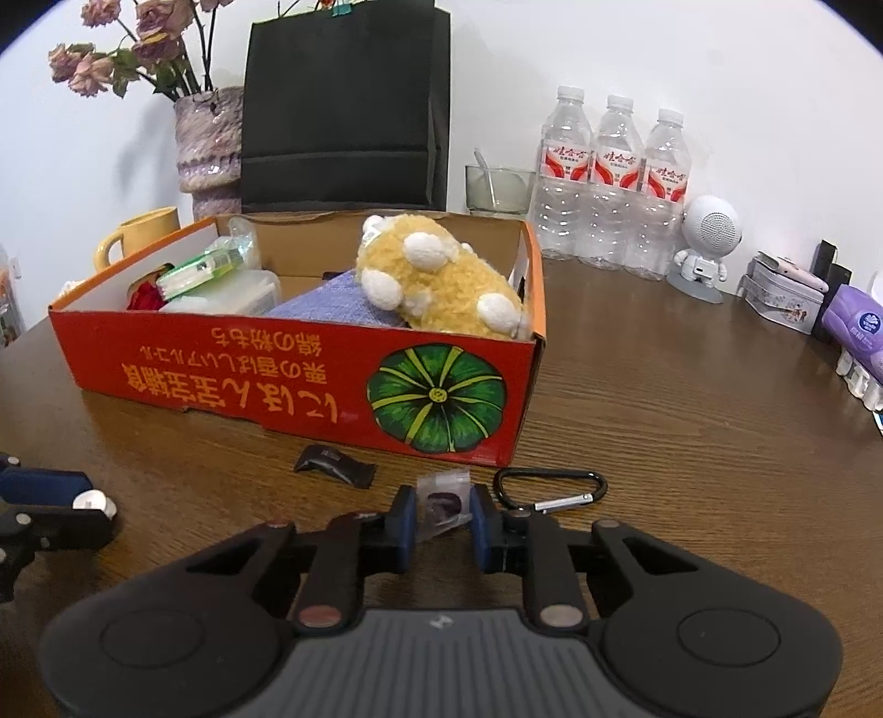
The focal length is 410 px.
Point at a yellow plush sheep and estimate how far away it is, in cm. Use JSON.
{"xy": [412, 268], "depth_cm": 20.2}
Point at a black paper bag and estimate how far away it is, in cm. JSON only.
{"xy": [347, 98], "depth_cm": 36.5}
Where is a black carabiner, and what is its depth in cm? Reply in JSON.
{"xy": [510, 474], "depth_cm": 19.3}
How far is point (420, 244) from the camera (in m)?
0.20
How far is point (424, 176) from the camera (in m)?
0.40
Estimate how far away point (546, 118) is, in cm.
42.8
